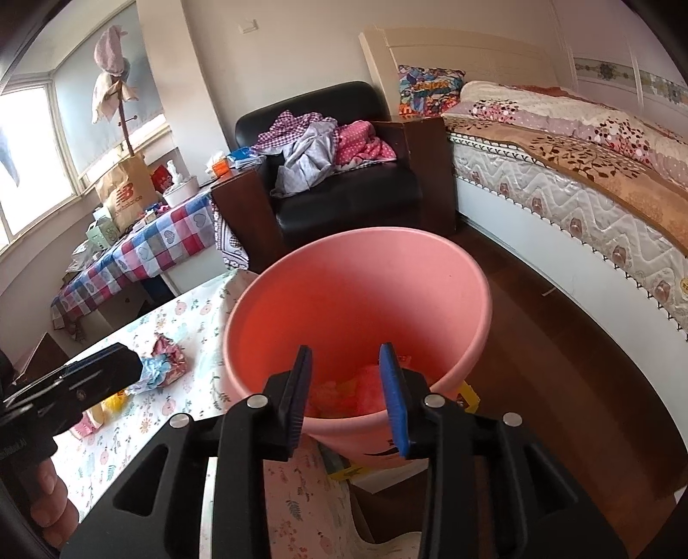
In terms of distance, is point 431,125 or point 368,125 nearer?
point 431,125

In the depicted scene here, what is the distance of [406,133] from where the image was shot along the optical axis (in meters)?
0.846

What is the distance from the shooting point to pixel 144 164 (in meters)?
1.021

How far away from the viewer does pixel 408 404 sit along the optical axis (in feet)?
0.254

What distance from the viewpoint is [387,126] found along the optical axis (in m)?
0.955

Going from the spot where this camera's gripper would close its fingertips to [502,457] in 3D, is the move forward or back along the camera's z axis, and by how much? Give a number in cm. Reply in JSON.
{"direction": "back", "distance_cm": 7.6}

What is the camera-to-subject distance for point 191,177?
3.335ft

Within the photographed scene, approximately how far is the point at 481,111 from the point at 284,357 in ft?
3.909

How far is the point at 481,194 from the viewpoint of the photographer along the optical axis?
87.5cm

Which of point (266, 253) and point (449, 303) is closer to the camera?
point (449, 303)

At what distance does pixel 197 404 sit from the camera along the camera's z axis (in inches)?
8.09

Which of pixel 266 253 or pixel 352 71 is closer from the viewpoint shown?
pixel 266 253

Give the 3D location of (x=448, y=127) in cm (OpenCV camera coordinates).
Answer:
(42.3, -64.4, 89.4)

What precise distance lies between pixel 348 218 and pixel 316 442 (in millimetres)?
777

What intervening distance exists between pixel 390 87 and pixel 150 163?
154.4 cm

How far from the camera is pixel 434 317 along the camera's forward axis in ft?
0.920

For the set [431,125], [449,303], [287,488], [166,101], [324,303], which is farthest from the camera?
[166,101]

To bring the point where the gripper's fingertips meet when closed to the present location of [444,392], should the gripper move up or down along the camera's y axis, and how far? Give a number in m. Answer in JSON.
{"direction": "down", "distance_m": 0.022}

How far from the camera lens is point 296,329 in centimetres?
29.6

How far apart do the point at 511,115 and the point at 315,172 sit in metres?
0.823

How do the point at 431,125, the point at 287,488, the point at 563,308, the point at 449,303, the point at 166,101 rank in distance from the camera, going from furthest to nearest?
the point at 166,101 > the point at 431,125 > the point at 563,308 > the point at 449,303 > the point at 287,488

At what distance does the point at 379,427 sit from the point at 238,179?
2.939 ft

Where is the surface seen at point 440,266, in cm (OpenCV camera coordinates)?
(9.5, -1.7, 25.1)

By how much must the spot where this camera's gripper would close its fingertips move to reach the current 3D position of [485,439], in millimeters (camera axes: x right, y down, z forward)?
(41, 11, -67)

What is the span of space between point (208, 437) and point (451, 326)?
0.788 ft

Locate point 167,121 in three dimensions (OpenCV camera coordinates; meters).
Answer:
(-1.023, -0.932, 1.043)

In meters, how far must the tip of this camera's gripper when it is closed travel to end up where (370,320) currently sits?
0.208
